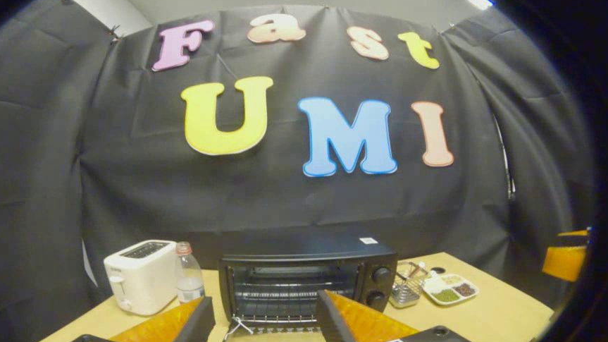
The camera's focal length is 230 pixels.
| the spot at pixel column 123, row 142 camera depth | 67.2 centimeters |
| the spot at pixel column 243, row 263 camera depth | 37.1 centimeters |
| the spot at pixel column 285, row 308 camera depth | 41.9 centimeters |
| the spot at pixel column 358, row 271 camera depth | 39.1 centimeters |
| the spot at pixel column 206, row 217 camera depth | 70.2 centimeters |
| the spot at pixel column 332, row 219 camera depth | 76.4 centimeters |
